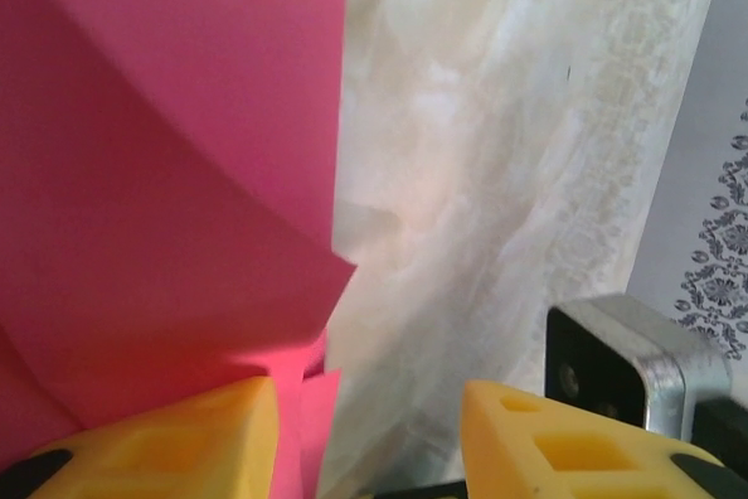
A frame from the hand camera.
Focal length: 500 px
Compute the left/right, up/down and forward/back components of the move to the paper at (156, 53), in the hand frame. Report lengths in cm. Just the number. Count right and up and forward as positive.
-2.7, +6.4, -0.5

